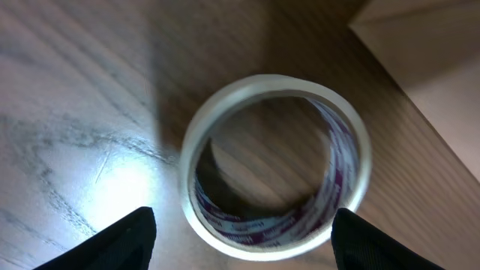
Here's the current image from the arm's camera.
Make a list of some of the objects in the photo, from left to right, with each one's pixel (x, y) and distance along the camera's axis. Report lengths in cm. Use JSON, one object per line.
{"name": "roll of tape", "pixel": [301, 230], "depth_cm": 12.9}
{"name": "brown cardboard box", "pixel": [430, 48], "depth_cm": 12.5}

